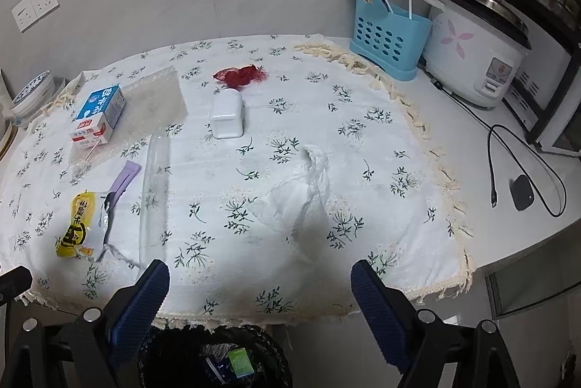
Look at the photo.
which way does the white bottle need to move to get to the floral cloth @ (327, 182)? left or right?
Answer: Right.
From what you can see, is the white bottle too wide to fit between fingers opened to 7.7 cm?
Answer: No.
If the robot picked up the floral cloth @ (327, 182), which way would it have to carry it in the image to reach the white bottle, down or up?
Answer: Up.
